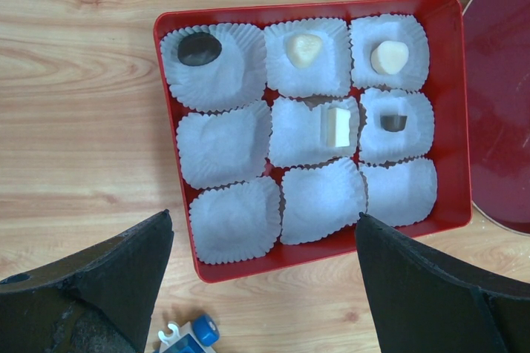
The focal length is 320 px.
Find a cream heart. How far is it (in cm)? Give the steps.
Pixel: (303, 50)
Edge pixels: (286, 51), (320, 51)
Apparent size = 320 - 286 = 34 px
Real size: about 3.1 cm
Distance = focal length * real size / apparent size = 320 * 3.1 / 34 = 29.2 cm
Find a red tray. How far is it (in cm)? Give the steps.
Pixel: (458, 111)
Edge pixels: (175, 150), (466, 99)
Apparent size = sqrt((466 - 175)^2 + (150 - 99)^2) = 295 px
Real size: about 25.8 cm
Distance = focal length * real size / apparent size = 320 * 25.8 / 295 = 28.0 cm
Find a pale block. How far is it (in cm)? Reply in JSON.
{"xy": [338, 126], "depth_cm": 29.2}
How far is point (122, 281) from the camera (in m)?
0.096
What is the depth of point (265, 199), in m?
0.291
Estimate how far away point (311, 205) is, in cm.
29.7
